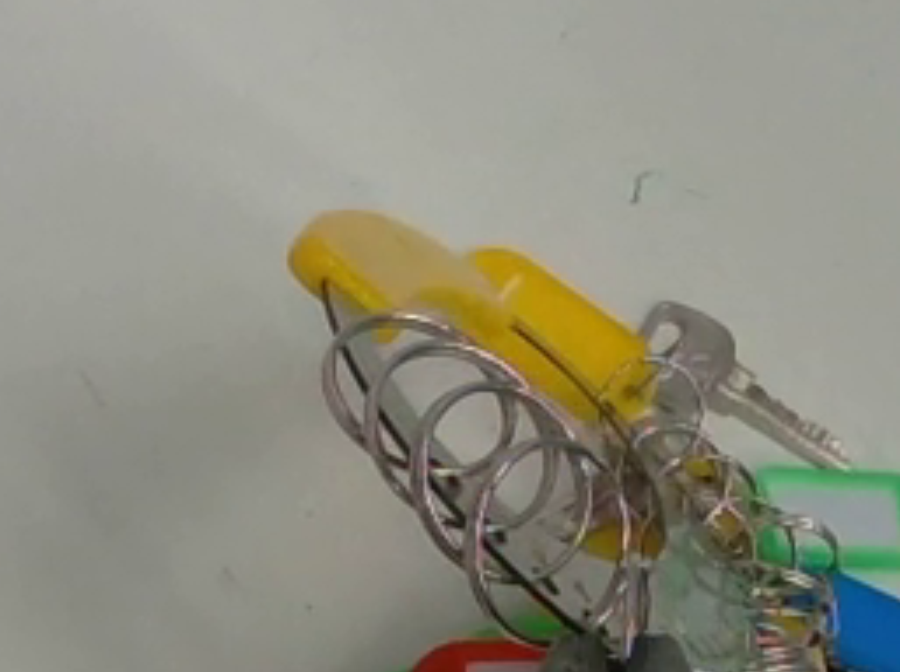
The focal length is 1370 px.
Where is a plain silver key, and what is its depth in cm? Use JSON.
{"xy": [681, 334], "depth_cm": 28.8}
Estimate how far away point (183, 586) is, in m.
0.242
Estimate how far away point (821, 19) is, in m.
0.332
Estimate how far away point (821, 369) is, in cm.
29.6
